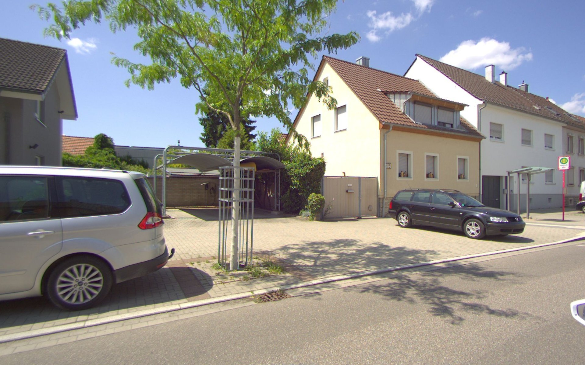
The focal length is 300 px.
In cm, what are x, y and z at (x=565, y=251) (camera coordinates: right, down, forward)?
(681, 161, 755)

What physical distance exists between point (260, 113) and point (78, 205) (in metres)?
3.67

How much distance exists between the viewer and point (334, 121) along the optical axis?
1924cm

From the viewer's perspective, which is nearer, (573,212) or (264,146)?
(264,146)

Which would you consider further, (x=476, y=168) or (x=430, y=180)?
(x=476, y=168)

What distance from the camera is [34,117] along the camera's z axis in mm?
12788

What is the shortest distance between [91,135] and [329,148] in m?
31.7

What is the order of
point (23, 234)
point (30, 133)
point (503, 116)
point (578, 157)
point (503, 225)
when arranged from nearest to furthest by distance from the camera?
point (23, 234) < point (503, 225) < point (30, 133) < point (503, 116) < point (578, 157)

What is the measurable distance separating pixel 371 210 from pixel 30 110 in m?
15.9

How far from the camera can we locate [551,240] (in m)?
9.16

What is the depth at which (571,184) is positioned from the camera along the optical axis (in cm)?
2873

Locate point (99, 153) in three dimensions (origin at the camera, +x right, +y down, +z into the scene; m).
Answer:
(-22.78, -3.48, 35.07)

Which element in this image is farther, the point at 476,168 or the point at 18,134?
the point at 476,168

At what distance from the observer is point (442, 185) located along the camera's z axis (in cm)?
1851

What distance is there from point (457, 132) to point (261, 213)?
1306 centimetres

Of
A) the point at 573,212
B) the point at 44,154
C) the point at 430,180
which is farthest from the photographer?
the point at 573,212

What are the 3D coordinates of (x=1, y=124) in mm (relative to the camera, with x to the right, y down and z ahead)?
(-10534, -2088, 10783)

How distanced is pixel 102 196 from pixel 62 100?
20.1 metres

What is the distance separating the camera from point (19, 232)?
3.38m

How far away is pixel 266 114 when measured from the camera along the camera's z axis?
6.56 meters

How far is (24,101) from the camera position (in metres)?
11.5

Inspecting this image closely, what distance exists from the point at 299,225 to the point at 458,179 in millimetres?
13407

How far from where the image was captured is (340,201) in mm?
14764
